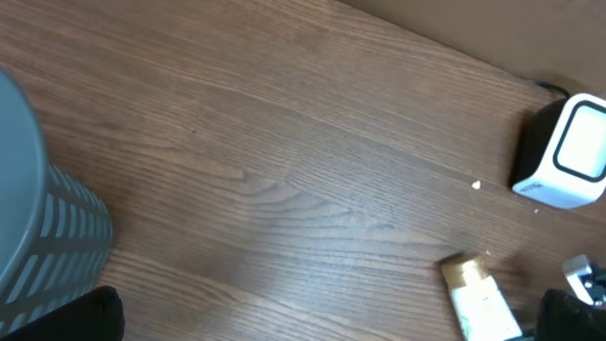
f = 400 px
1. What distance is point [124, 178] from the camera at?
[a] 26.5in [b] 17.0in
b
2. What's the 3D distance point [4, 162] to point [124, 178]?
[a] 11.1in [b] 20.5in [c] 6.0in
a
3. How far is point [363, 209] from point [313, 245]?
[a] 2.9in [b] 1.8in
a
